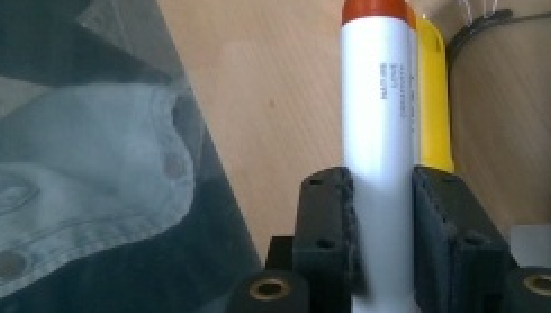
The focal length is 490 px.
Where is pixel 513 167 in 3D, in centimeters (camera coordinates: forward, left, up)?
(13.5, -6.9, -0.3)

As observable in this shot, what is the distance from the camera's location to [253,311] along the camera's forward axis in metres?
0.064

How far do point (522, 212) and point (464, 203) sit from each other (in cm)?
6.8

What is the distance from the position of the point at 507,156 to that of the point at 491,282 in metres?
0.082

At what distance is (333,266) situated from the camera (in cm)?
7.1

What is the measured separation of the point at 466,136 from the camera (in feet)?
0.470

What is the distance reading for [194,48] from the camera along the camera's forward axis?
21.2 centimetres

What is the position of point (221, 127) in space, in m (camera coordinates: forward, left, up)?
(0.201, 0.021, 0.012)

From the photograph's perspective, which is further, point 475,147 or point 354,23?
point 475,147

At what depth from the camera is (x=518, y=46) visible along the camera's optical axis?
137mm

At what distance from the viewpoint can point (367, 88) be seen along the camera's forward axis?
0.095 meters

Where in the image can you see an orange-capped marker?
(374, 183)

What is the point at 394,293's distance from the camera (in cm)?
8.8

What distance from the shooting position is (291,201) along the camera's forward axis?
0.179m

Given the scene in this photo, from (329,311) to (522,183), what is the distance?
0.089 metres

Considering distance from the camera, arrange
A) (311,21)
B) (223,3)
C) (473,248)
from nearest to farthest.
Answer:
(473,248)
(311,21)
(223,3)

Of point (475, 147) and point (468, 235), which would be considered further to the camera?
point (475, 147)
